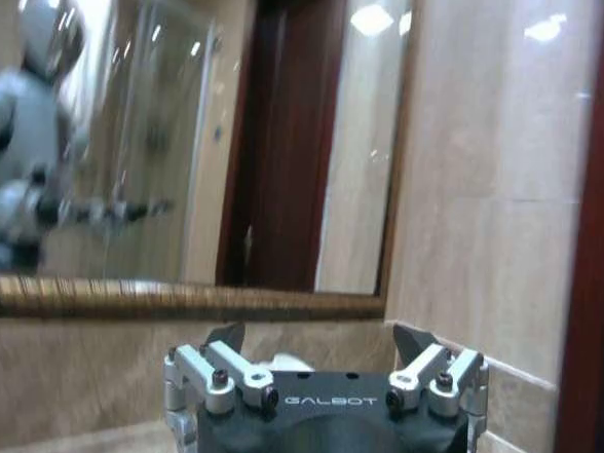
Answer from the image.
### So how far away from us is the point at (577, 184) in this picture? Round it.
approx. 65 cm

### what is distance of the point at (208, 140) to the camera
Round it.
approx. 193 cm

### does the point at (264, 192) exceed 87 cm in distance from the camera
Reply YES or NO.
YES

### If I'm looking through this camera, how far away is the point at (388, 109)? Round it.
approx. 97 cm

